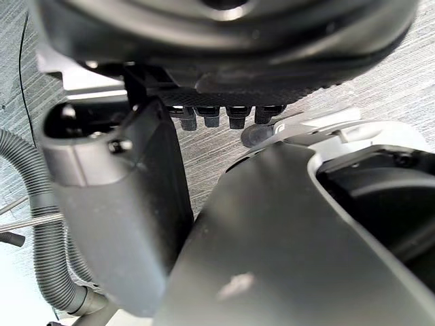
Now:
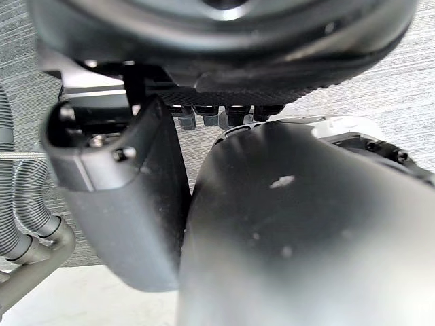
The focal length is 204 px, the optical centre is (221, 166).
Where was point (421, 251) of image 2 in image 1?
out of view
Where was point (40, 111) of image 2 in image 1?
hidden
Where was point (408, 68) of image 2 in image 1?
out of view
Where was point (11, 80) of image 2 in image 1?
hidden
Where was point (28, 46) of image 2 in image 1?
hidden
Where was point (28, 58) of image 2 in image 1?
hidden
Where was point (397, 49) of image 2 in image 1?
[419, 20]
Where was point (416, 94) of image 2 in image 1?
out of view
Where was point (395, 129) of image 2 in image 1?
out of view
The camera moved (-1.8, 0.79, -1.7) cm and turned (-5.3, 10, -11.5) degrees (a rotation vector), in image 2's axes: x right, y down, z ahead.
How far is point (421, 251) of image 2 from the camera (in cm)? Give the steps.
Match in image 1: out of view, so can't triangulate
Depth ≈ 4.5 cm
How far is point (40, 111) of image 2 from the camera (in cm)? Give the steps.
Match in image 1: hidden, so can't triangulate
Depth ≈ 72.8 cm
